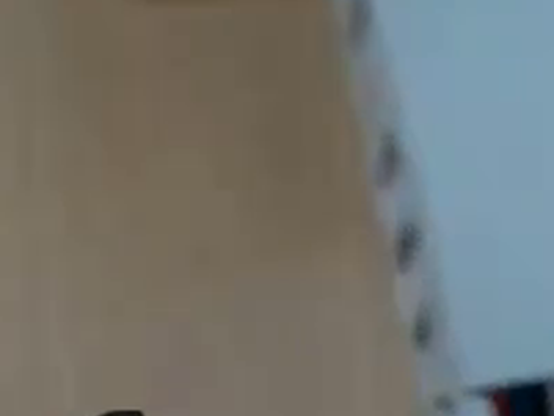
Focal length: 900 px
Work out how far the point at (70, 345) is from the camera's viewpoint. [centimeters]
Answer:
16.7
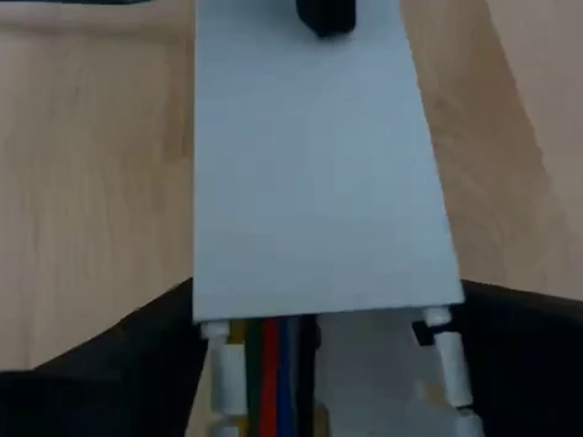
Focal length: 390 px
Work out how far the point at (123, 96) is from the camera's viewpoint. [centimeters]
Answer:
14.7
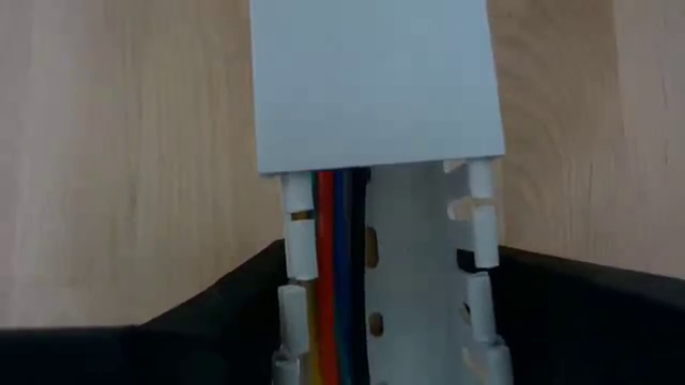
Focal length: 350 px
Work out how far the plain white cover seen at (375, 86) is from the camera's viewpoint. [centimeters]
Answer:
7.3
